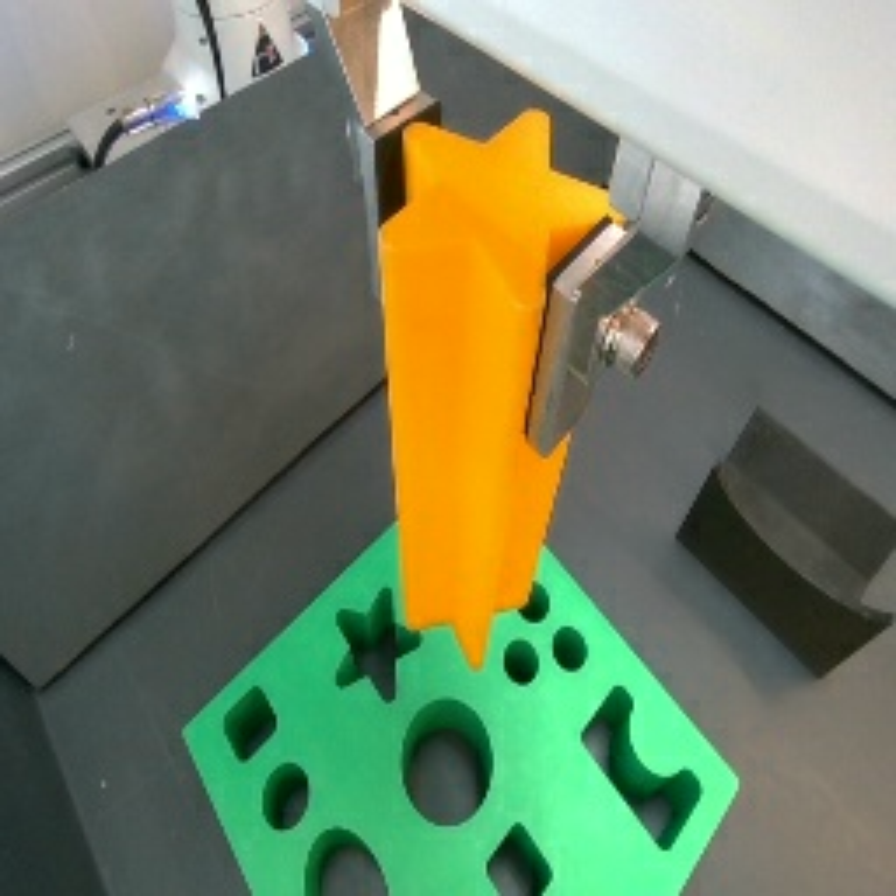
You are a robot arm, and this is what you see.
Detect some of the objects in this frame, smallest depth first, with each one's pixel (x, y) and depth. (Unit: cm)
- green shape sorting board: [596, 778]; 30.8 cm
- black curved block: [775, 523]; 41.7 cm

